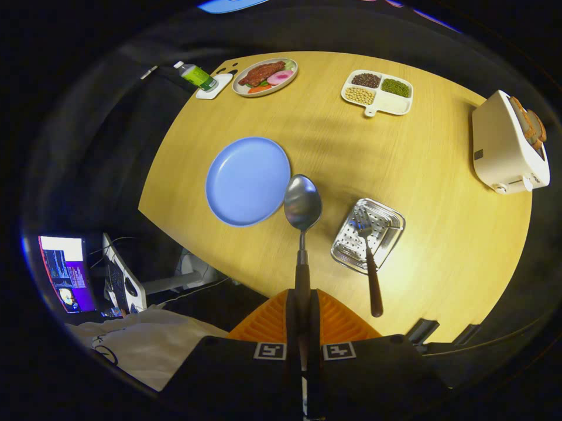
Which is nearer to the camera, would you say: the surface at (x=362, y=303) or the surface at (x=153, y=204)?
=> The surface at (x=362, y=303)
What is the true 3D distance from the surface at (x=350, y=337) to the surface at (x=389, y=197)?
=> 290 mm
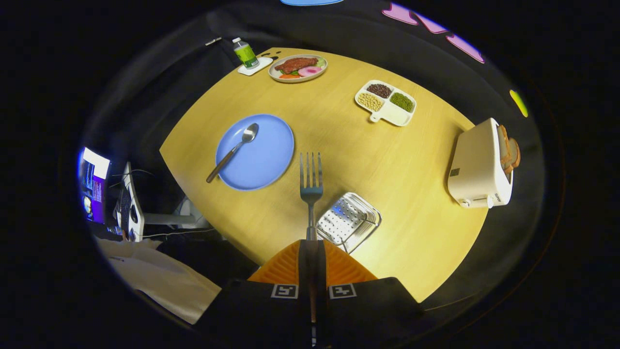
What is the true 3D distance from the wooden table @ (x=378, y=160) to the metal spoon @ (x=233, y=151)?
=> 328 mm
